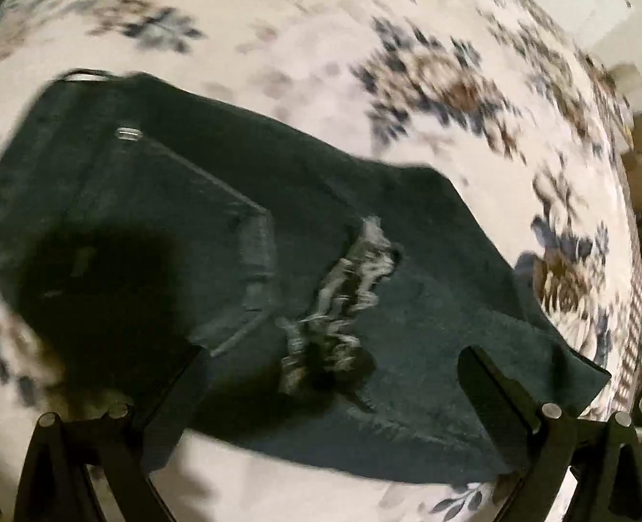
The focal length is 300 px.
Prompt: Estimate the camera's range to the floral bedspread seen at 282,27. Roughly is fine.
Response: 23 cm

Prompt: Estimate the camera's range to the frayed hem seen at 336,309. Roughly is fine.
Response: 18 cm

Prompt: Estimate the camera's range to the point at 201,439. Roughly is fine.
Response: 15 cm

